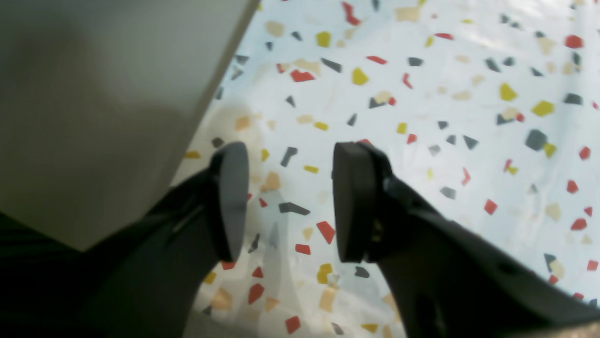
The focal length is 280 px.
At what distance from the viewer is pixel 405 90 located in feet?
0.636

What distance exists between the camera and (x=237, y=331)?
0.153 meters

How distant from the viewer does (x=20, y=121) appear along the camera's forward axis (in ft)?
0.633

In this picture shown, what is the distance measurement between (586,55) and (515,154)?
90 millimetres

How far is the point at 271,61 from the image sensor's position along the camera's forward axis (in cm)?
19.7

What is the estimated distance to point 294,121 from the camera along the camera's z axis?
190 mm

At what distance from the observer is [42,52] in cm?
20.3

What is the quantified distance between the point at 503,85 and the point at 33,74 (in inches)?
13.09

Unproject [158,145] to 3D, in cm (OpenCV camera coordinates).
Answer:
(-9.6, -1.6, 18.8)

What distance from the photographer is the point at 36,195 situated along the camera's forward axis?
0.183 metres

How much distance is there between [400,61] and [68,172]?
0.240m

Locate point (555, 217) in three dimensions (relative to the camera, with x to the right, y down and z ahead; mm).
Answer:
(160, 30, 174)

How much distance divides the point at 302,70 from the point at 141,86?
0.114 m

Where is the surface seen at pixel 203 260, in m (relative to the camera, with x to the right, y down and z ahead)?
(-0.030, 0.029, 0.087)

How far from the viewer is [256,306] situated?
0.159 m

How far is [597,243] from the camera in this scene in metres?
0.170

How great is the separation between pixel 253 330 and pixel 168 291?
0.341ft
